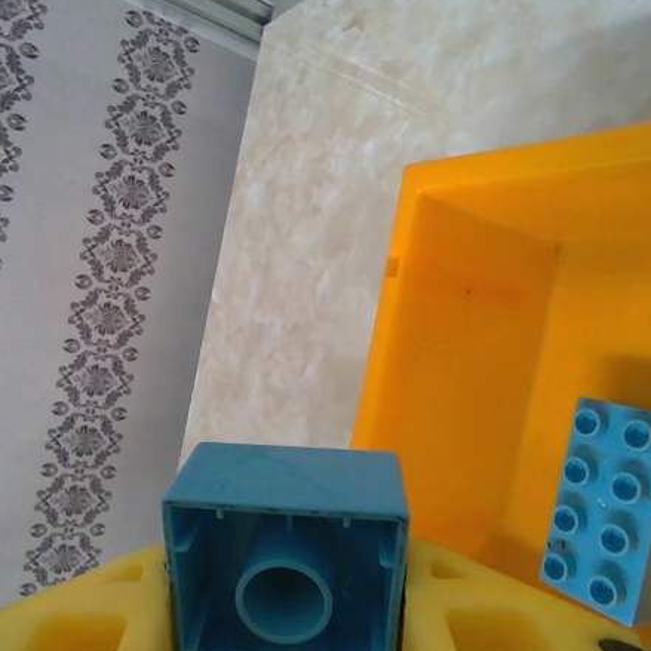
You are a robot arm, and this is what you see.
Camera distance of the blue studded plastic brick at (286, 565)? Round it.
The blue studded plastic brick at (286, 565) lies at roughly 3 in from the camera.
